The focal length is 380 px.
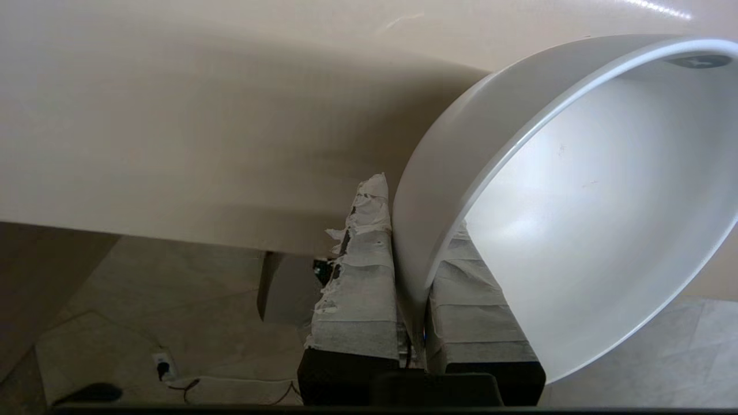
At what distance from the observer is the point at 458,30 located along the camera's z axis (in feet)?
0.57

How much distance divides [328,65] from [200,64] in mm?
56

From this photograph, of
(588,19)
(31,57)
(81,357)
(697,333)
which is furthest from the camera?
(697,333)

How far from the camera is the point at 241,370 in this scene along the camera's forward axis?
1552 millimetres

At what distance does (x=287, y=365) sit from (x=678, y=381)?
211.1cm

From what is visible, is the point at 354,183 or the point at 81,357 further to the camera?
the point at 81,357

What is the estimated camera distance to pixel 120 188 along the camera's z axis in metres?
0.18

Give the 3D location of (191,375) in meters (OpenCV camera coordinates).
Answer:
(-0.725, 0.667, 1.532)

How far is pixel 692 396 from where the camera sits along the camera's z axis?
2.13 metres

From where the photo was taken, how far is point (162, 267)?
49.69 inches

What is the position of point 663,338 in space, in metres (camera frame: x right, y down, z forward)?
(1.453, 0.619, 1.826)

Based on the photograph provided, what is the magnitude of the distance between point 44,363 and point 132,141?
5.776 ft

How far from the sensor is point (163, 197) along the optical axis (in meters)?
0.19

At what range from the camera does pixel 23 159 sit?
0.17m

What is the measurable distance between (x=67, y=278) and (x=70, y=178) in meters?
0.55

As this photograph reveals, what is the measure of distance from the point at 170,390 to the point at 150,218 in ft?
5.60

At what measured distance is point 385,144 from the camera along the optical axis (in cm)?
19.4

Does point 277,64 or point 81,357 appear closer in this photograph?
point 277,64

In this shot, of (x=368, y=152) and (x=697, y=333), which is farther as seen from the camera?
(x=697, y=333)

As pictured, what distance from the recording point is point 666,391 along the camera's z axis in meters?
2.07

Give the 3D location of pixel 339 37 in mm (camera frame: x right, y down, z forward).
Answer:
(-13, -78, 167)

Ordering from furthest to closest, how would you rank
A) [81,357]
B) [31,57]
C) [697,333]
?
[697,333], [81,357], [31,57]

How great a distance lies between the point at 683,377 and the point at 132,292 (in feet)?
8.88
